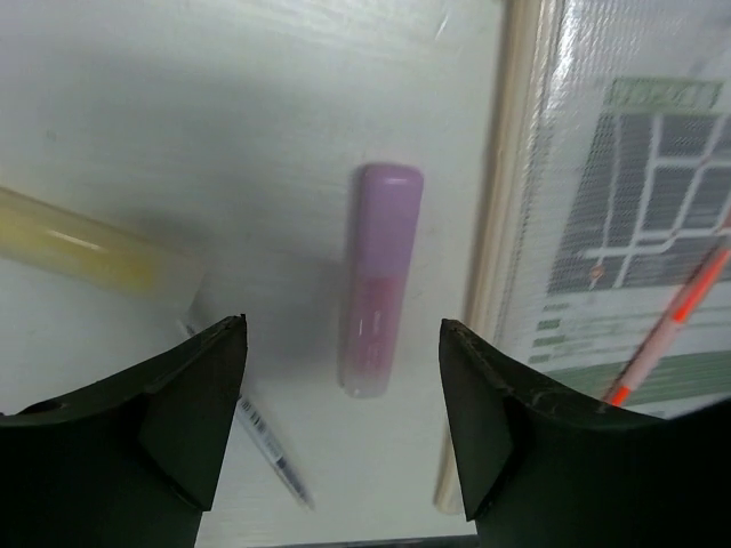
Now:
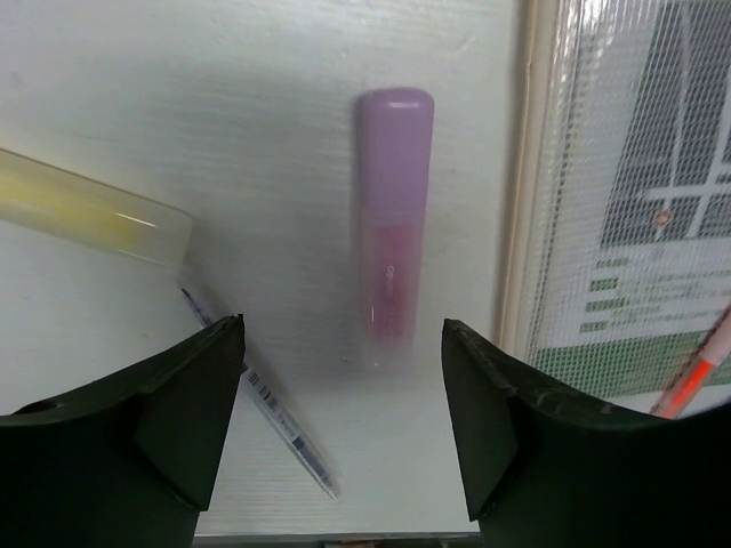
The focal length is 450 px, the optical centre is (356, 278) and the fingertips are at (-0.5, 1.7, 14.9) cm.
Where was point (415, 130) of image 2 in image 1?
[406, 203]
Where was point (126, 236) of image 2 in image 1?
[143, 281]
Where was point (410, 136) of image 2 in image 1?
[402, 206]
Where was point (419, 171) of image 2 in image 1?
[407, 235]
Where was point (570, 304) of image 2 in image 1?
[522, 340]
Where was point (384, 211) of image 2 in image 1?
[375, 266]
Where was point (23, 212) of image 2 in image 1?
[46, 258]
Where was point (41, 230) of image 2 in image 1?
[58, 272]
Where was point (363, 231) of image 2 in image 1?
[355, 281]
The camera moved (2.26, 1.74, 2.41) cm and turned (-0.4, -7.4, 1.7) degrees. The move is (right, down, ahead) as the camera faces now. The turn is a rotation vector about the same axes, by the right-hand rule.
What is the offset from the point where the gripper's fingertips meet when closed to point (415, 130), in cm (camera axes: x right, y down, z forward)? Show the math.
Match in image 1: (406, 203)
Lens distortion: small
With the camera's turn undone = (406, 203) rotated by (0.4, 7.4, -1.7) degrees = (464, 196)
Shift in y = 196 − 130 = 66 px
Pixels from centre = 196 − 278 = -82 px
Depth = (focal length × move down − pixels from centre × move ahead) ÷ shift = (450 × 1.74 − (-82) × 2.41) ÷ 66 = (783 − (-197.62)) ÷ 66 = 980.62 ÷ 66 = 14.9 cm
Right of the camera = (x − centre x) × depth ÷ focal length = (415 − 356) × 14.9 ÷ 450 = 2.0 cm
Down from the camera = (y − centre y) × depth ÷ focal length = (130 − 278) × 14.9 ÷ 450 = -4.9 cm
Offset = (right, down, depth) − fingertips = (2.0, -4.9, 14.9) − (-0.5, 1.7, 14.9) = (2.5, -6.6, 0.0) cm
Would the fingertips close on that exact spot? no
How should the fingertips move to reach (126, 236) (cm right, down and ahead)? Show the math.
Match in image 1: (143, 281)
Lens distortion: small
With the camera's turn undone = (143, 281) rotated by (0.4, 7.4, -1.7) degrees = (211, 283)
Shift in x = 211 − 126 = 85 px
Pixels from centre = 211 − 356 = -145 px
Depth = (focal length × move right − pixels from centre × move ahead) ÷ shift = (450 × 2.26 − (-145) × 2.41) ÷ 85 = (1017 − (-349.45)) ÷ 85 = 1366.45 ÷ 85 = 16.1 cm
Right of the camera = (x − centre x) × depth ÷ focal length = (126 − 356) × 16.1 ÷ 450 = -8.2 cm
Down from the camera = (y − centre y) × depth ÷ focal length = (236 − 278) × 16.1 ÷ 450 = -1.5 cm
Offset = (right, down, depth) − fingertips = (-8.2, -1.5, 16.1) − (-0.5, 1.7, 14.9) = (-7.7, -3.2, 1.2) cm
Would the fingertips close on that exact spot? no
